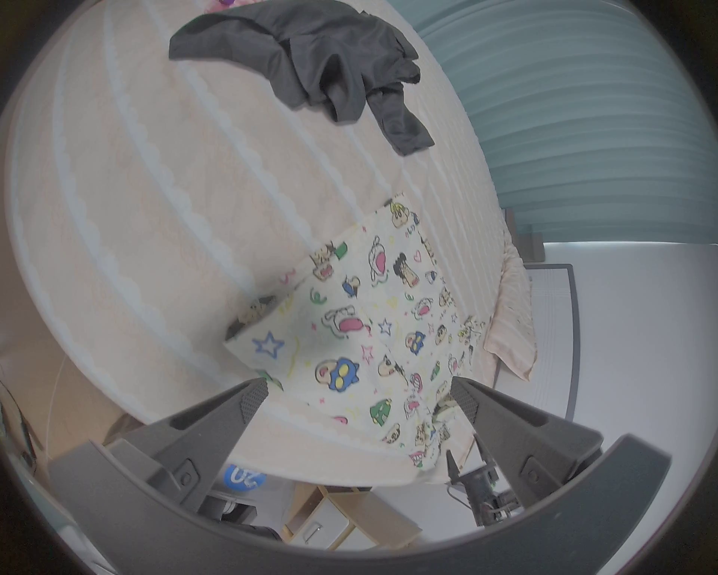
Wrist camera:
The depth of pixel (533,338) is 77.5 cm.
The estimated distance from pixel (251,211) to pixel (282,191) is 3.8 cm.
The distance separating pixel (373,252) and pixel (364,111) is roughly 23.7 cm.
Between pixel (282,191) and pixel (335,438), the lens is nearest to pixel (282,191).
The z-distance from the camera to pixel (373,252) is 24.8 cm.
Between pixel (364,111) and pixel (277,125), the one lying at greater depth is pixel (364,111).
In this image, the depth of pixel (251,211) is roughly 15.5 cm.
